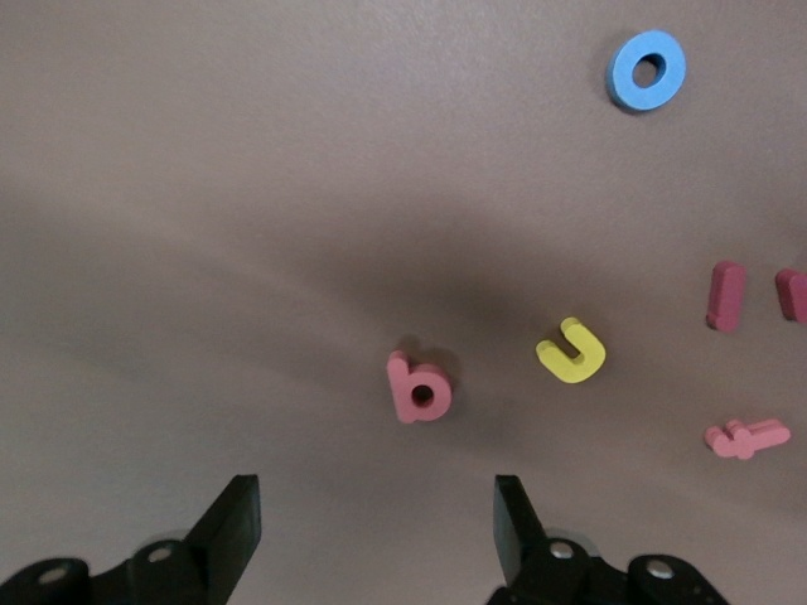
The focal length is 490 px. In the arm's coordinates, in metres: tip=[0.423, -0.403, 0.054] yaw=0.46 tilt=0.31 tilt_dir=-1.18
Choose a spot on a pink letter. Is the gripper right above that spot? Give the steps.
Pink letter: pixel (418, 387)
Where the gripper would land: (386, 397)
Gap right in the image ≈ 0.013 m
Gap up in the image ≈ 0.005 m
Image right, in the arm's axes = (cos(yaw), sin(yaw)) = (cos(0.46), sin(0.46)) = (0.896, 0.444)
Image up, in the arm's axes = (-sin(yaw), cos(yaw)) = (-0.444, 0.896)
Move = gap right × image right + gap up × image up = 0.013 × (0.896, 0.444) + 0.005 × (-0.444, 0.896) = (0.009, 0.010) m
Goal = tip + move = (0.423, -0.403) + (0.009, 0.010) = (0.432, -0.393) m
Length of the move = √(0.009² + 0.010²) = 0.013 m
Lined up (within 0.02 m)? 0.013 < 0.02, so yes
